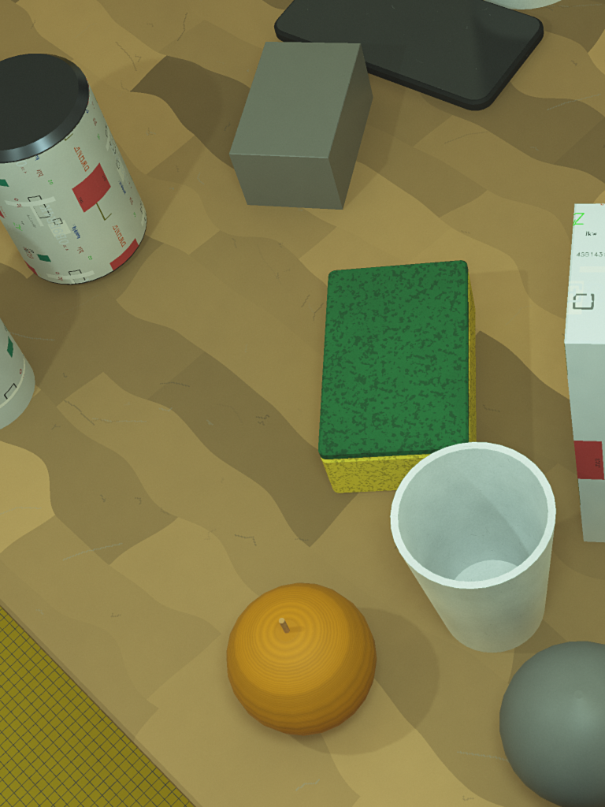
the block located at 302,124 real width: 6.9 cm.
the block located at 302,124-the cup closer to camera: The cup.
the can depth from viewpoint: 74.6 cm.
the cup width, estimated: 6.3 cm.
